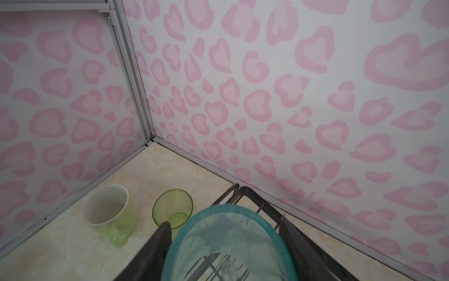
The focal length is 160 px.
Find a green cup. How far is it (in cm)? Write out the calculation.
Location: (111, 196)
Edge pixels: (92, 195), (134, 228)
Size in the image = √((134 - 92)² + (228 - 195)²) = 53 px
Real size ≈ 11.3 cm
Distance from the camera = focal length × real size / size in the image = 160 × 11.3 / 53 = 34.1 cm
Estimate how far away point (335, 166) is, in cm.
34.4
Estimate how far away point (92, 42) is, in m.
0.395
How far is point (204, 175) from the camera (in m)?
0.507
